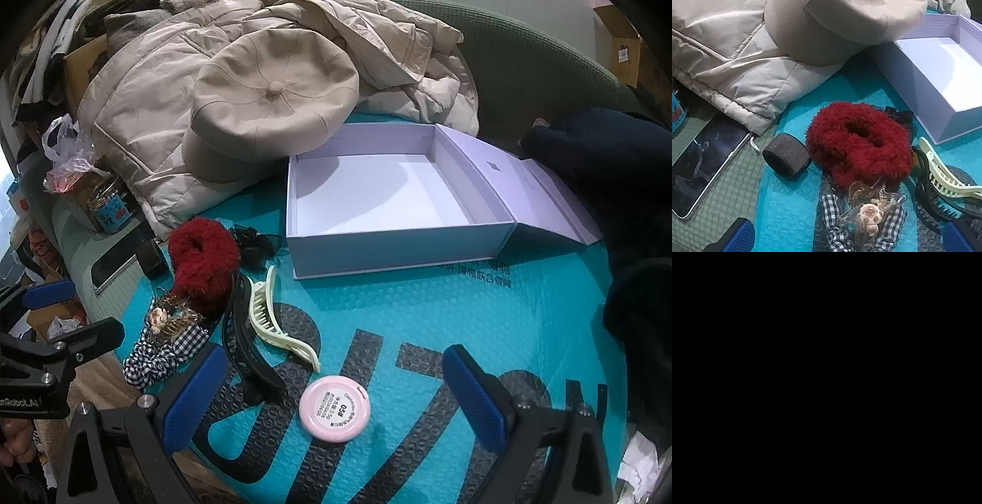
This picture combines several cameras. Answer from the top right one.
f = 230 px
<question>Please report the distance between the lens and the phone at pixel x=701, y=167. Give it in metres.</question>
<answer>around 0.238 metres</answer>
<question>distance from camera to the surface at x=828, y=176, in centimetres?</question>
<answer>around 22.8 centimetres</answer>
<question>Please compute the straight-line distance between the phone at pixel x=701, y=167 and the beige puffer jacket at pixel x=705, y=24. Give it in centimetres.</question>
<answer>around 17.7 centimetres</answer>
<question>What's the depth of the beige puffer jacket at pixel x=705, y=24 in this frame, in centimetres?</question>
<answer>around 23.6 centimetres</answer>
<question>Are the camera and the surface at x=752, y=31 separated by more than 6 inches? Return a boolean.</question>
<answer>true</answer>
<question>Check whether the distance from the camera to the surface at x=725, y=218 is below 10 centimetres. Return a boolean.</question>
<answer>false</answer>
